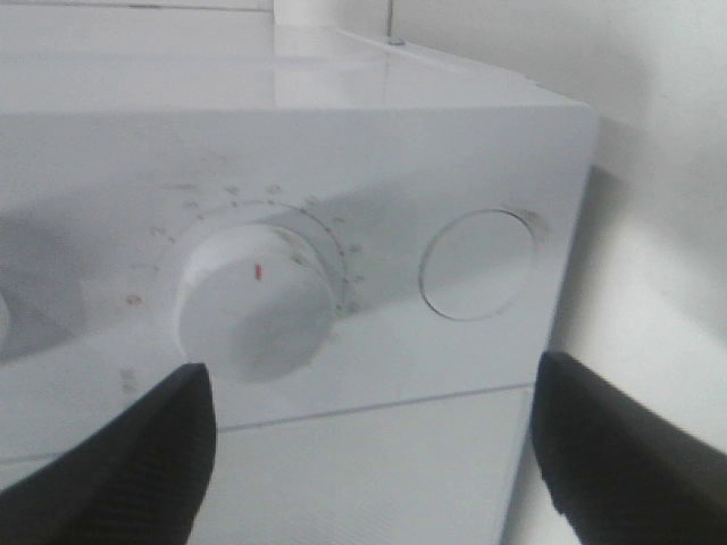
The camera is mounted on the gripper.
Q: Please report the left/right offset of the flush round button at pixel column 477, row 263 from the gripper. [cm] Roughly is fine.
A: right by 3 centimeters
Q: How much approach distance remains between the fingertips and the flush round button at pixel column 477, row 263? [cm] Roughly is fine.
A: 4 centimeters
